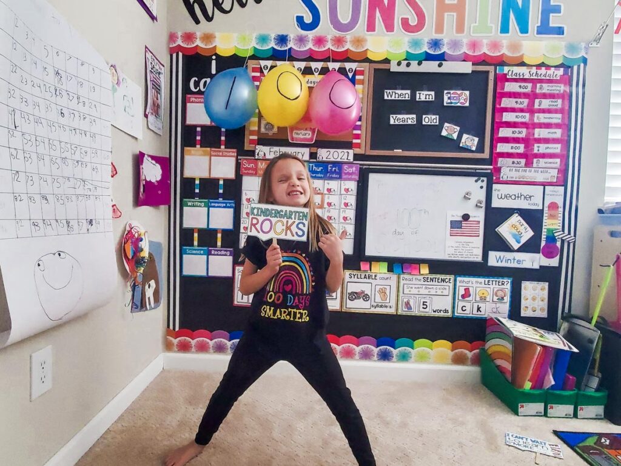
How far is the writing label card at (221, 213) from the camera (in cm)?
198.1
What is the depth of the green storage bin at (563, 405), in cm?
168.0
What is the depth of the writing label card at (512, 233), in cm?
194.8
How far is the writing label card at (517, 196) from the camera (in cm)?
194.1
